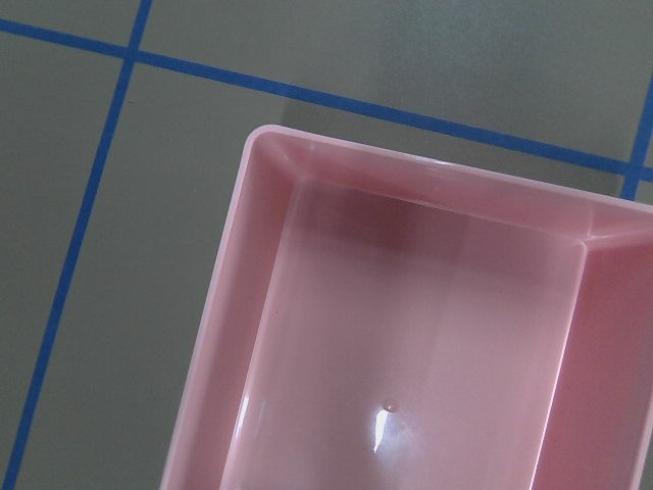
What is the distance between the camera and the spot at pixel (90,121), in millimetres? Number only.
395
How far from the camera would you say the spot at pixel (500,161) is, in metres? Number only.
0.355
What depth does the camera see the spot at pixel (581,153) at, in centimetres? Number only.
34.8
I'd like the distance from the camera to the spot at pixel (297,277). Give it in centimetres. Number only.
36.5
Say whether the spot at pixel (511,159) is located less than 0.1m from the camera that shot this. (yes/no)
no
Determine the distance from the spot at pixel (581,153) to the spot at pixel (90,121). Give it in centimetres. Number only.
39.0
